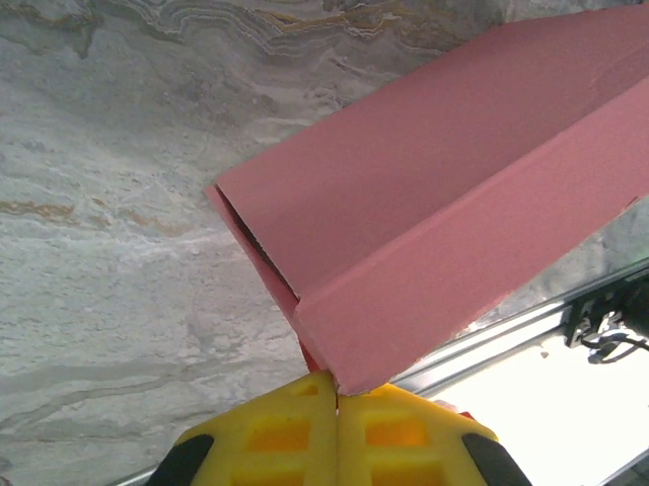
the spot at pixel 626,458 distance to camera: 0.792 metres
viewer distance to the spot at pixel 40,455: 0.230 metres
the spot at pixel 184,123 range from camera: 0.188 metres
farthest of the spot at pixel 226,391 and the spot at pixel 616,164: the spot at pixel 226,391
